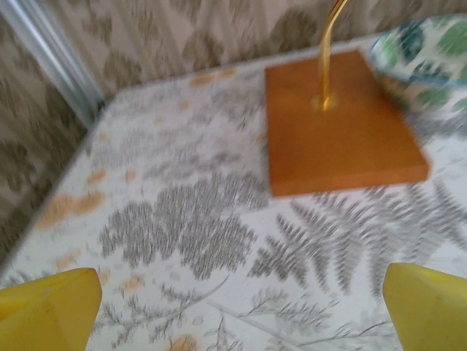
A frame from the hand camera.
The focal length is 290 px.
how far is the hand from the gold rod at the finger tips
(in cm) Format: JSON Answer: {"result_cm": 22.6}
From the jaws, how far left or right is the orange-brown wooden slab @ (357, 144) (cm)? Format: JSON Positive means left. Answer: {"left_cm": -10.0}
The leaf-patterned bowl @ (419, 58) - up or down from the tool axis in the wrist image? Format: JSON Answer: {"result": "up"}
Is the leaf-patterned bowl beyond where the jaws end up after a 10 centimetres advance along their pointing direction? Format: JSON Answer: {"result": true}
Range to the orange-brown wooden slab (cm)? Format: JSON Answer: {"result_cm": 23.8}
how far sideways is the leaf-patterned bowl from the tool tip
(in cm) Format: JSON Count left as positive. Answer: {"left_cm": -18.5}
